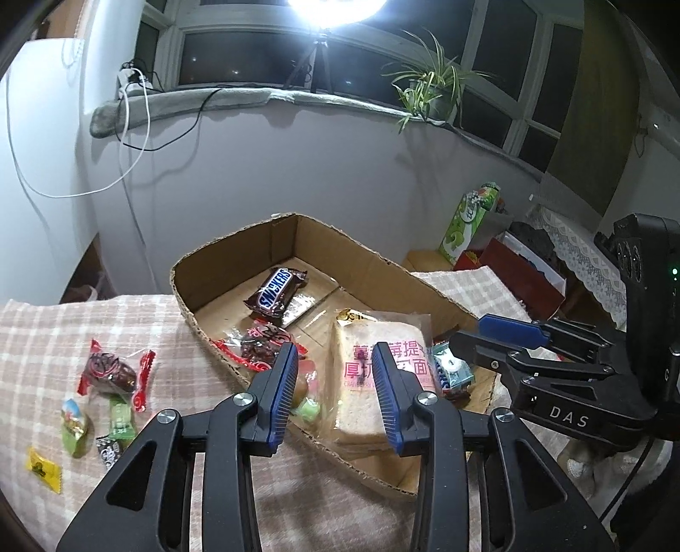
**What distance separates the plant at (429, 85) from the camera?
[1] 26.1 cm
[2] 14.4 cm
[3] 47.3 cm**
3

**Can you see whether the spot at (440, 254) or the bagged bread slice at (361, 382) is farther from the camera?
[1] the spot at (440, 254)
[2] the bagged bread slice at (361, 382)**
1

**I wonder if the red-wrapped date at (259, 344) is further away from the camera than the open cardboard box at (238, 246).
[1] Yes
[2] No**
2

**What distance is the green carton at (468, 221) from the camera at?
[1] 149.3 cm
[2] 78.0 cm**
2

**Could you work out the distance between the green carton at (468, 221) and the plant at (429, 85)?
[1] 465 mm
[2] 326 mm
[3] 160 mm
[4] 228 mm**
1

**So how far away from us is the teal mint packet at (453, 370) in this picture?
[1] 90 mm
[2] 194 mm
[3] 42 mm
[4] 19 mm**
2

